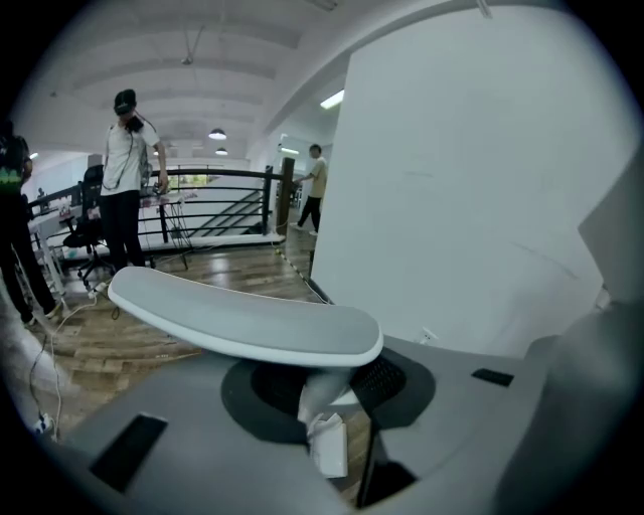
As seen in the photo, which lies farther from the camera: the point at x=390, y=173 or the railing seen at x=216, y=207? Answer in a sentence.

From the camera's viewpoint, the farther of the point at x=390, y=173 and the railing seen at x=216, y=207 is the railing seen at x=216, y=207.

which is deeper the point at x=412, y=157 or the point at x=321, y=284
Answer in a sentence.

Of the two, the point at x=412, y=157 and the point at x=321, y=284, the farther is the point at x=321, y=284.

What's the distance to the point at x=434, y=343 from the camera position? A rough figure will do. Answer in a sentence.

The estimated depth of the point at x=434, y=343 from the camera is 0.5 m.

